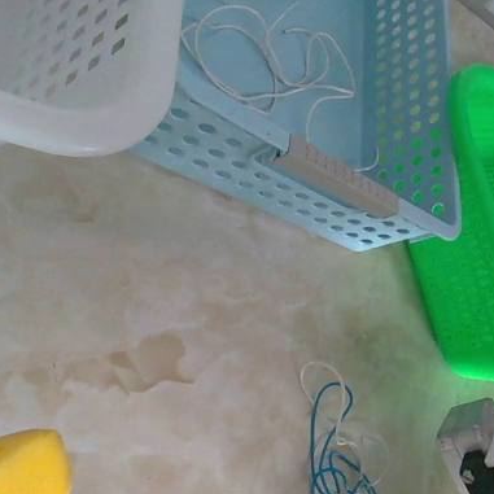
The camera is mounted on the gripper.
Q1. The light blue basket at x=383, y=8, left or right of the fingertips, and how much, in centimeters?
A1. Right by 5.3 cm

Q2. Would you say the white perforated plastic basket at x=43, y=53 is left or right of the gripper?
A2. Left

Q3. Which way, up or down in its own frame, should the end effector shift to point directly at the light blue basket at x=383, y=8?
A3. Up

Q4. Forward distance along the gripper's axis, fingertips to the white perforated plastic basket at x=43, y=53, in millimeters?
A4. 155 mm

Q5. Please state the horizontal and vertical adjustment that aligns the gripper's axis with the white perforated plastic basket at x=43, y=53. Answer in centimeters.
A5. Left by 11.4 cm and up by 6.2 cm

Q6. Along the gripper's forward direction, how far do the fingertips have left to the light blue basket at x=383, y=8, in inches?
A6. 16.9 in

